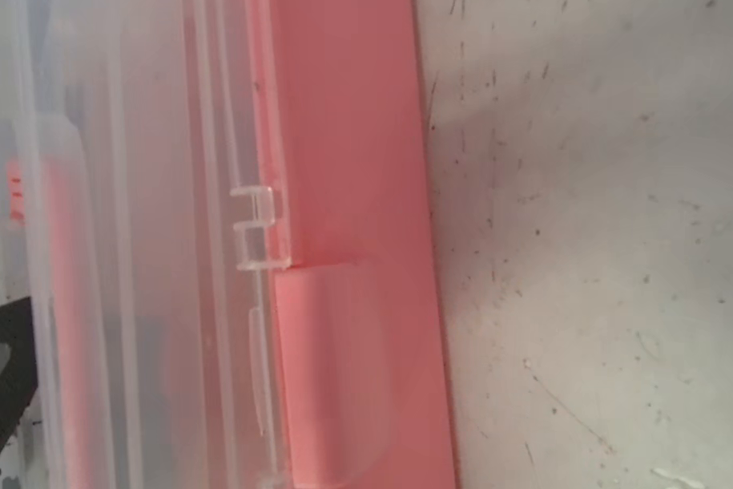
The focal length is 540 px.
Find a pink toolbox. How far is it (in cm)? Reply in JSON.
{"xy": [194, 55], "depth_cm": 13.6}
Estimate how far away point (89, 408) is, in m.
0.13
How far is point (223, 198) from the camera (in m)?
0.14
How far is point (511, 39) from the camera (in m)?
0.17
